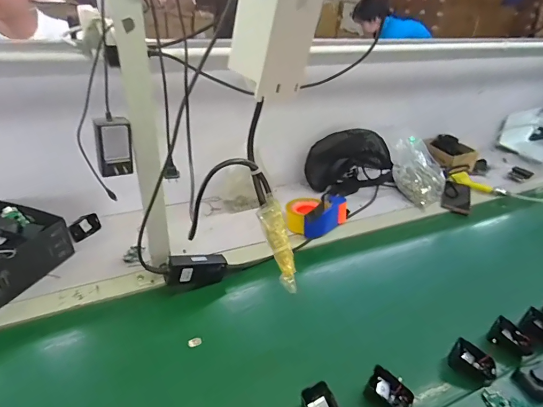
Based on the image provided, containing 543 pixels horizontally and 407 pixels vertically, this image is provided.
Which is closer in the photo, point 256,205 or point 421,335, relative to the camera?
point 256,205

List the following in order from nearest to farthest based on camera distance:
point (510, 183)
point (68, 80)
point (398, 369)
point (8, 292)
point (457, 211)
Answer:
1. point (8, 292)
2. point (68, 80)
3. point (457, 211)
4. point (510, 183)
5. point (398, 369)

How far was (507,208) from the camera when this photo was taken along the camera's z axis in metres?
1.171

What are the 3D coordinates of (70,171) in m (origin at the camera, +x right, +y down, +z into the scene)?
(-0.512, -0.081, 0.915)

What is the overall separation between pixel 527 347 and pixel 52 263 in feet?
2.965

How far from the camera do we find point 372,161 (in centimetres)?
105.8

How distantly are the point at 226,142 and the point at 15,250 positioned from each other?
1.537ft

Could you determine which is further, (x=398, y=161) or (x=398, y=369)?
(x=398, y=369)

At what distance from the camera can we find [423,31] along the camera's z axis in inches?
92.38

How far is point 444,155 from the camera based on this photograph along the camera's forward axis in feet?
3.917

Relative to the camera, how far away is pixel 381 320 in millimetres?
1364

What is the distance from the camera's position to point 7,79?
0.796 meters

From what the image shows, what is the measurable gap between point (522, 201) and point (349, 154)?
0.586 meters

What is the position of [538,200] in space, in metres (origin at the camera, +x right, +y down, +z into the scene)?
(0.836, -0.009, 1.123)

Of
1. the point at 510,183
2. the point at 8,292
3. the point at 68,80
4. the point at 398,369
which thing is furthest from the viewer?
the point at 398,369

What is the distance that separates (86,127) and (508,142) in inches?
64.82

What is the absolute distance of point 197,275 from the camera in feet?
2.251

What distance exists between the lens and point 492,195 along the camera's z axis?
113.5 centimetres

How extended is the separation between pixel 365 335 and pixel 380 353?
0.096 metres

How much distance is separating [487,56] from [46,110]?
150.0 centimetres

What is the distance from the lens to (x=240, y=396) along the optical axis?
0.928m

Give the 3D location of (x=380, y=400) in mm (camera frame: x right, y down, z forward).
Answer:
(160, 289, 525)
